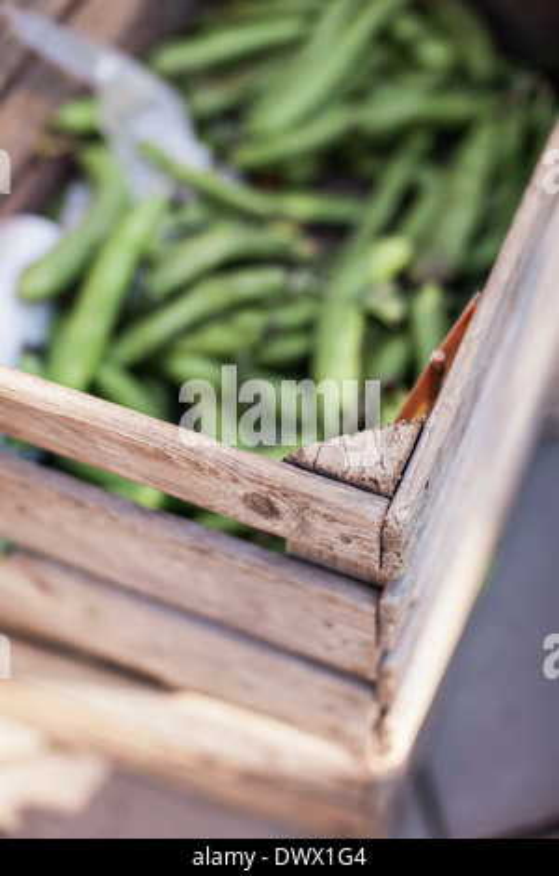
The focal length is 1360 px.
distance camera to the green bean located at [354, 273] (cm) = 73.2
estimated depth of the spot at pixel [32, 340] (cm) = 70.0
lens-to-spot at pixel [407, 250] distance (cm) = 74.4
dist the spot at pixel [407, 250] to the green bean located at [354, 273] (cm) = 3.4
